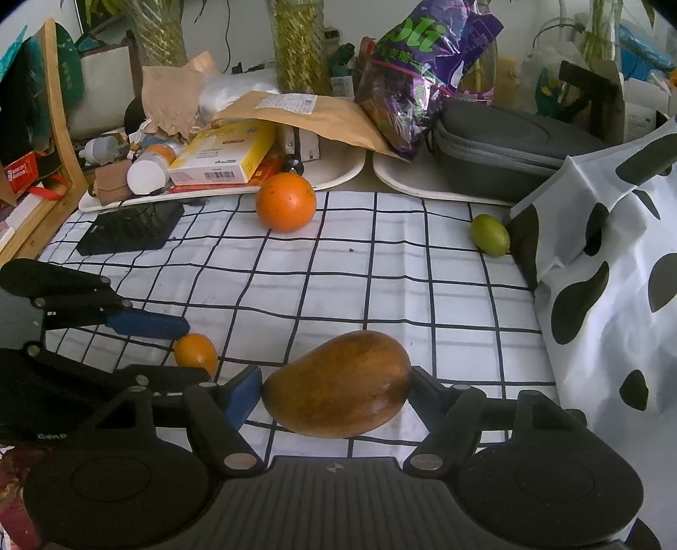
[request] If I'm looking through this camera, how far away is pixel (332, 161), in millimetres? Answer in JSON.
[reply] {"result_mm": 334}
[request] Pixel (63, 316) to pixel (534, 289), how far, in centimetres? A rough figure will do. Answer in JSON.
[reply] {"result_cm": 32}
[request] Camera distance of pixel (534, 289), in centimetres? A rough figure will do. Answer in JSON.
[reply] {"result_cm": 21}
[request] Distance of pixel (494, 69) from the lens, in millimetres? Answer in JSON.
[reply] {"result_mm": 295}
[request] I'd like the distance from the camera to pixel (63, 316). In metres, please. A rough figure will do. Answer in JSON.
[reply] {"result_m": 0.14}
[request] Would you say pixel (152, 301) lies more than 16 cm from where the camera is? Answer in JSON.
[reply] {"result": true}
